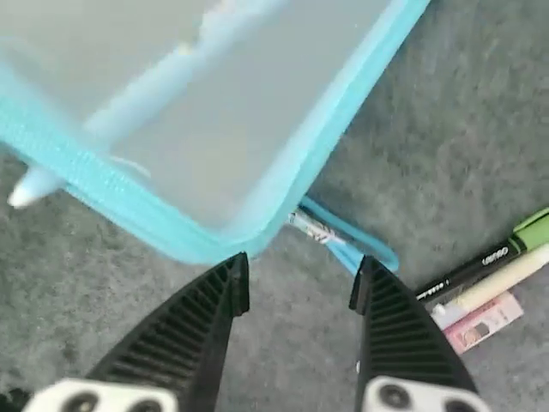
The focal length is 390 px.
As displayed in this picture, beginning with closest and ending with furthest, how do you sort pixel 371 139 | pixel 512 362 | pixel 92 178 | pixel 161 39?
1. pixel 92 178
2. pixel 161 39
3. pixel 371 139
4. pixel 512 362

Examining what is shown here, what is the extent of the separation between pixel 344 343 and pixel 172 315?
0.590ft

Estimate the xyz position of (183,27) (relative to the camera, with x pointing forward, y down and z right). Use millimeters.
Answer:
(192, -89, -49)

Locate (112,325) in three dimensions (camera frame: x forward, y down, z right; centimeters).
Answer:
(24.5, 7.5, -10.7)

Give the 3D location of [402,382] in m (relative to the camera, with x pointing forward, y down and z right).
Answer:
(0.078, 0.035, 0.024)

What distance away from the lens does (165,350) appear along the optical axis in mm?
88

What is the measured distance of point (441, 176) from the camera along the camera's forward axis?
0.222 metres

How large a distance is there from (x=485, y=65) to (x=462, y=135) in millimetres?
37

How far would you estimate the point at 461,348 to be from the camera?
239 millimetres

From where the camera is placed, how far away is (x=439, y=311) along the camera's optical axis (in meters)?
0.239

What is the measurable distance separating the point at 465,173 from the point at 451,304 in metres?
0.081

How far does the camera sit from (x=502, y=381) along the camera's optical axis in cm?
26.7

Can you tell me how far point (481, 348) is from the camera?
0.844 feet

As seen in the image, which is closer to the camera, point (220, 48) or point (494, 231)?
point (220, 48)

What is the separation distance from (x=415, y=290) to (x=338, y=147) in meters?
0.104

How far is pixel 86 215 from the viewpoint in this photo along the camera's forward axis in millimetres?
221

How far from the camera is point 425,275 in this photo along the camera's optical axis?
0.241 m

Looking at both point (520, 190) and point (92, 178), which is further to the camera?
point (520, 190)

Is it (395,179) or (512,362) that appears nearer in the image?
(395,179)

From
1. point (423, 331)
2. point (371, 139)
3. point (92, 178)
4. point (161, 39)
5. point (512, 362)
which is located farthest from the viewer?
point (512, 362)

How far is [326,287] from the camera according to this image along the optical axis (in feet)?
0.790

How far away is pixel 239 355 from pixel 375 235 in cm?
11.8

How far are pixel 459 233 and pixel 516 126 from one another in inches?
2.66
